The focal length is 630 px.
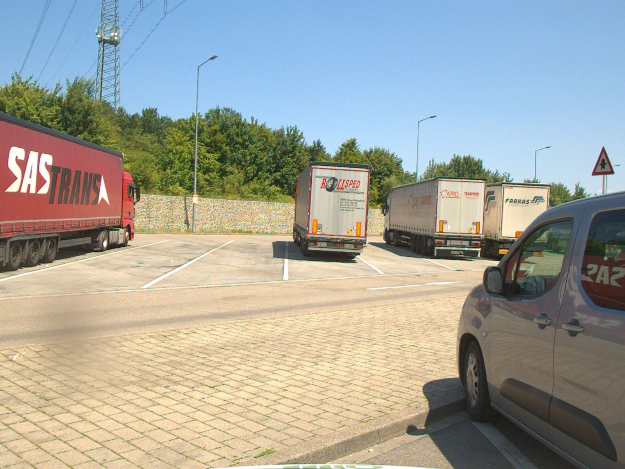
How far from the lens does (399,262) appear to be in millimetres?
28213

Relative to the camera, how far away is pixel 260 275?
19760 mm

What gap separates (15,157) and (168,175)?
32.9 metres

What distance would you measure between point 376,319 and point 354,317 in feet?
1.23

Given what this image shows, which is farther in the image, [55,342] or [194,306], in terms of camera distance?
[194,306]

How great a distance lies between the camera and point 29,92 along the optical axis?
140 feet

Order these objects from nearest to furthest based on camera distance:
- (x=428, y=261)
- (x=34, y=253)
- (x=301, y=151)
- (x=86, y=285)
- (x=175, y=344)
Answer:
(x=175, y=344), (x=86, y=285), (x=34, y=253), (x=428, y=261), (x=301, y=151)

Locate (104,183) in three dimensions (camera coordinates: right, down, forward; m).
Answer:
(-8.35, -1.96, 25.18)

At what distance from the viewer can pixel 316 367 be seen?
642cm

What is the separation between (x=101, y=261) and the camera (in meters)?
21.8

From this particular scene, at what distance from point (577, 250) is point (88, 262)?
19465 mm

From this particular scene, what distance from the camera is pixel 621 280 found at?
341cm

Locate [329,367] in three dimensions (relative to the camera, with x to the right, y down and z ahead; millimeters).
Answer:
(177, 1294, 6443)

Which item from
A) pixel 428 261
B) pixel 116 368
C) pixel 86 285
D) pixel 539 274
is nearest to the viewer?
pixel 539 274

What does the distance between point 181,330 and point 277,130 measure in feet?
184

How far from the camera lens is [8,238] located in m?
16.8

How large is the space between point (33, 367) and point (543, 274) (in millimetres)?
4681

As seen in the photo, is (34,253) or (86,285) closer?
(86,285)

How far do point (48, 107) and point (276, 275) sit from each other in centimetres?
3053

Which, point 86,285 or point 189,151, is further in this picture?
point 189,151

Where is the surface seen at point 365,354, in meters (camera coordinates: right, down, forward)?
(0.60, 1.30, 7.23)

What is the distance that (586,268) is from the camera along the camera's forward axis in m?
3.71

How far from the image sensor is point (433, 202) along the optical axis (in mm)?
32750
